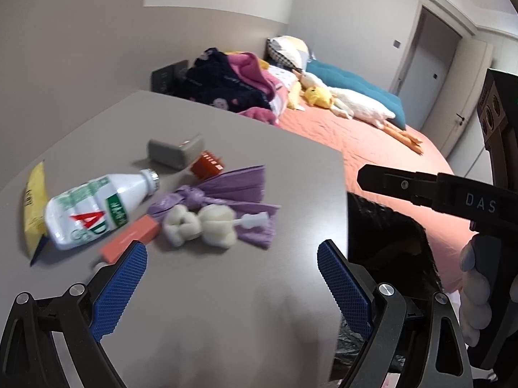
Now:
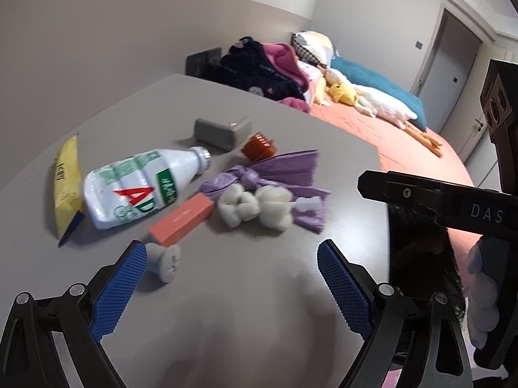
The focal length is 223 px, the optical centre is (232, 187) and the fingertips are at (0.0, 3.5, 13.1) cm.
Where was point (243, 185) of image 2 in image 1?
[187, 205]
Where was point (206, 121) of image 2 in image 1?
[157, 142]
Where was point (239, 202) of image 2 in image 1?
[182, 223]
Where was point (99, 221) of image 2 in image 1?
[59, 243]
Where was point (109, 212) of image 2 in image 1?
[66, 235]
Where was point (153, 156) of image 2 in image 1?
[103, 182]
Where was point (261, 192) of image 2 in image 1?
[203, 212]
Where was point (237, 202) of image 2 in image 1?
[180, 223]
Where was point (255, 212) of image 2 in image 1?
[196, 232]
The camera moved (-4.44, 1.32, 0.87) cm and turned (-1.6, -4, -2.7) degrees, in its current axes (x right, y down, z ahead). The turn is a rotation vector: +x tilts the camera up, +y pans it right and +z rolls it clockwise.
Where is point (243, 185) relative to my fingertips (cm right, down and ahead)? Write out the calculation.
Match in image 1: (187, 205)
Lens distortion: small
Corrected for the turn = (187, 205) rotated by (1.6, 4, 2.7) degrees = (202, 197)
Parallax in x = 202 - 243 = -41 px
Pixels from centre = 202 - 232 = -30 px
Depth = (focal length * move right - pixels from centre * move ahead) / parallax = (223 * (-4.44) - (-30) * 0.87) / (-41) = (-990.12 - (-26.1)) / (-41) = -964.02 / (-41) = 23.5 cm
Right of the camera = (x - centre x) * depth / focal length = (243 - 232) * 23.5 / 223 = 1.2 cm
Down from the camera = (y - centre y) * depth / focal length = (185 - 187) * 23.5 / 223 = -0.2 cm
Offset = (right, down, depth) - fingertips = (1.2, -0.2, 23.5) - (0.0, 3.5, 13.1) = (1.2, -3.7, 10.4) cm
Between the fingers? no
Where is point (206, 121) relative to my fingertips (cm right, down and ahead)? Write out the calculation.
Match in image 1: (157, 142)
Lens distortion: too large to triangulate
Depth ~ 28.7 cm
Right of the camera ~ -3.6 cm
Down from the camera ~ -8.9 cm
Offset = (right, down, depth) - fingertips = (-3.6, -8.9, 28.7) - (0.0, 3.5, 13.1) = (-3.6, -12.4, 15.6) cm
Between the fingers? no
